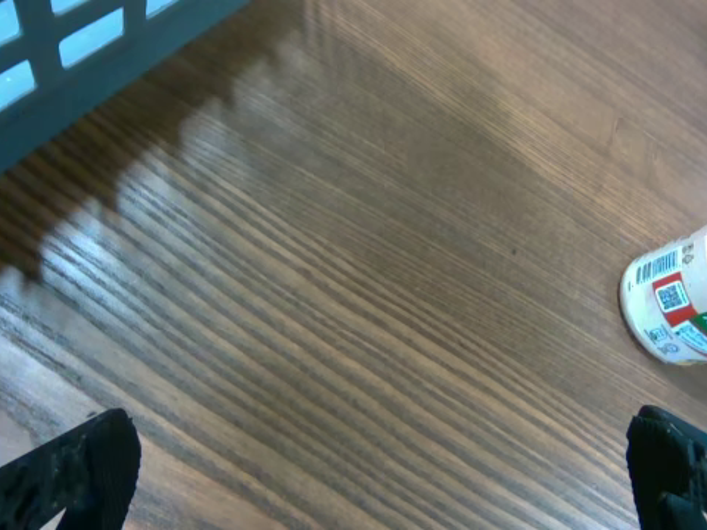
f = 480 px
Subtracting the depth of the surface at column 114, row 278 from that of the surface at column 539, row 365 gives 4.3 centimeters.
Subtracting the depth of the surface at column 173, row 370 from that of the surface at column 553, row 227 gives 8.8 centimeters.
From where the picture was taken, the surface at column 366, row 468 is about 18.7 centimeters away.
From where the picture was taken, the surface at column 83, row 284 is about 18.3 centimeters away.
